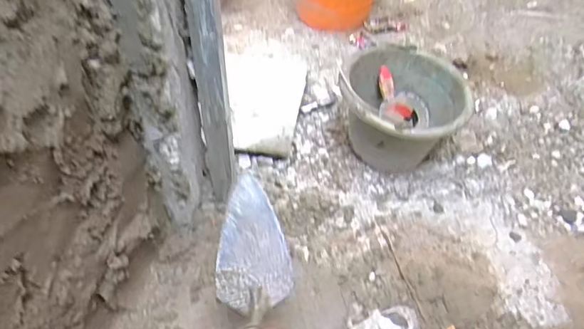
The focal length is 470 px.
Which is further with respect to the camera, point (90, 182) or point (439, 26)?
point (439, 26)

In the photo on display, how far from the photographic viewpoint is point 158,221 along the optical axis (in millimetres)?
721

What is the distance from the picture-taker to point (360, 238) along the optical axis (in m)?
0.799

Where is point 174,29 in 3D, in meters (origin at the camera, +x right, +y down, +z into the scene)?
(-0.145, -0.166, 0.583)

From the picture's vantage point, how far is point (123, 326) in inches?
25.29

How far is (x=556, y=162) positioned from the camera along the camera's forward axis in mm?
934

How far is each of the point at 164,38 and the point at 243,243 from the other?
0.255 m

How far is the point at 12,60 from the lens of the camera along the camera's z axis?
0.389 metres

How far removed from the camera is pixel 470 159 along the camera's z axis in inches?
37.42

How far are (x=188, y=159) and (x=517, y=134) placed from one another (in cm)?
69.3

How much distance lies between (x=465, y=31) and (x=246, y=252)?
1008 mm

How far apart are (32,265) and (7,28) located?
21.7 centimetres

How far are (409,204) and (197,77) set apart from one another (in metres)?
0.445

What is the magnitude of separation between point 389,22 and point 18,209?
1102 mm

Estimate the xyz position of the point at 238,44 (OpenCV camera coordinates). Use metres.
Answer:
(-0.137, -0.305, 1.208)

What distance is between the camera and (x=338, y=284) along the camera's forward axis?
2.296ft

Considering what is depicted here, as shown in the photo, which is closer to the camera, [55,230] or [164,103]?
[55,230]

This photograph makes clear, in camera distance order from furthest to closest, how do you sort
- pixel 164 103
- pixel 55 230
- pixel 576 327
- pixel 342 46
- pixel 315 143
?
pixel 342 46 → pixel 315 143 → pixel 576 327 → pixel 164 103 → pixel 55 230

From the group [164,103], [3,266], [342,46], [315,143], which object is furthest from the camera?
[342,46]

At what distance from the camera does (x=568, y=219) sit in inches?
33.12

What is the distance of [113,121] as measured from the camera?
542 mm

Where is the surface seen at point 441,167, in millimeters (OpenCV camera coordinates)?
(295, 6, 935)

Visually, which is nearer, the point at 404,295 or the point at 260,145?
the point at 404,295
